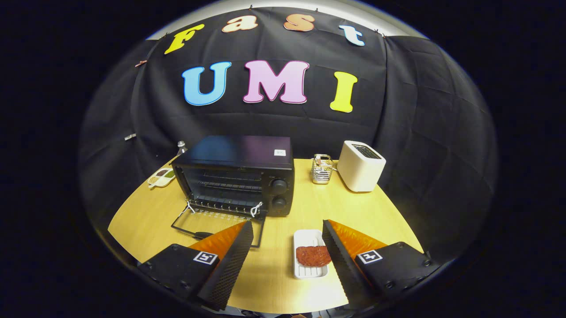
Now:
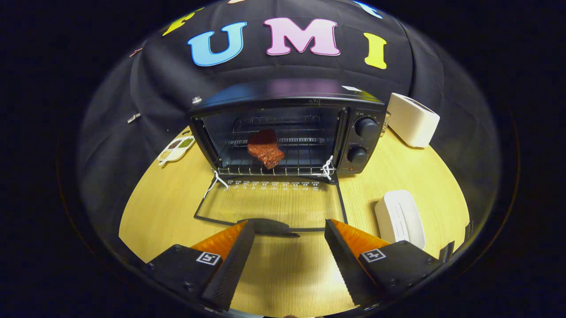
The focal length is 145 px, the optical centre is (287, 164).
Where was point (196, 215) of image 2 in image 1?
[172, 225]
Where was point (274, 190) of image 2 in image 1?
[222, 219]
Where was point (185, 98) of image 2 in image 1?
[174, 132]
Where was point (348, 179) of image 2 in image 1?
[278, 218]
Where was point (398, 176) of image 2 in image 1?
[327, 217]
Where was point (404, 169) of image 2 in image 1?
[337, 211]
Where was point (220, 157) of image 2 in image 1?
[193, 193]
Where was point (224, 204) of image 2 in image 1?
[191, 223]
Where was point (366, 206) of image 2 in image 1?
[288, 238]
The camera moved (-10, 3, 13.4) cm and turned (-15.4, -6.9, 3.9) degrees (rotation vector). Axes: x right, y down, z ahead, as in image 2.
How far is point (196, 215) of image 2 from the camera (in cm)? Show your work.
Same point in image 1: (172, 225)
Lens distortion: too large to triangulate
Depth by eye ~ 23.6 cm
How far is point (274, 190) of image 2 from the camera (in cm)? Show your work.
Same point in image 1: (222, 219)
Lens distortion: too large to triangulate
Depth by eye ~ 28.5 cm
